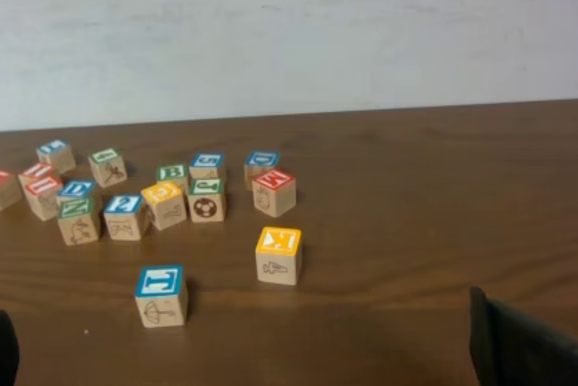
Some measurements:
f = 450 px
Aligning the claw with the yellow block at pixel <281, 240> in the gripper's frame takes 3.3 cm to the right and 10.5 cm down.
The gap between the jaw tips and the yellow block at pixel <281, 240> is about 24.3 cm.
